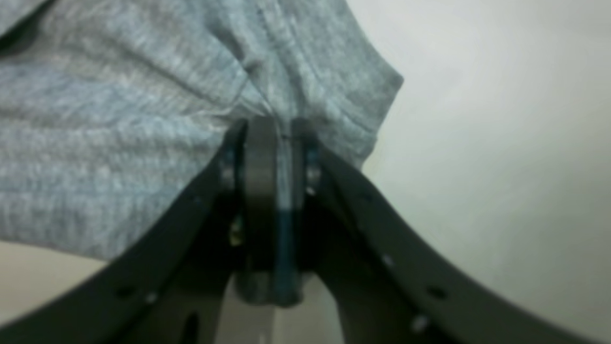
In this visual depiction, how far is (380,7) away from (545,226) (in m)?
0.10

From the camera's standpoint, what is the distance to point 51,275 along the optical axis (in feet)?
0.35

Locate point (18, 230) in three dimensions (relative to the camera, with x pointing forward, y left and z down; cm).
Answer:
(10.3, 8.3, 1.7)

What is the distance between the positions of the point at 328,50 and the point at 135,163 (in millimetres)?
67

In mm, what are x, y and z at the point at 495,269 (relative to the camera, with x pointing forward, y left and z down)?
(131, -69, 35)

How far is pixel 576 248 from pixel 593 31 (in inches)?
3.07

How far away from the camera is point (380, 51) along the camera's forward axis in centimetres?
11.1

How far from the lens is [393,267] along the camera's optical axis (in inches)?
2.43

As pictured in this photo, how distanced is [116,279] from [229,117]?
0.06m

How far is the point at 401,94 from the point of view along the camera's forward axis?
0.11 metres

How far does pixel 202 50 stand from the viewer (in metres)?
0.10

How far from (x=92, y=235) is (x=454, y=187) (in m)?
0.12

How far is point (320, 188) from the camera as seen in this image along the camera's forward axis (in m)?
0.09

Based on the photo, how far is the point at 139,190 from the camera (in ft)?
0.35

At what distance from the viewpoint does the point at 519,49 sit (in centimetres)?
11.8

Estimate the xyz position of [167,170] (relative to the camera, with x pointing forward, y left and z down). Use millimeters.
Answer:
(107, 42, -1)

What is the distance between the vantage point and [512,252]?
131 mm

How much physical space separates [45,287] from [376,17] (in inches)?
5.12
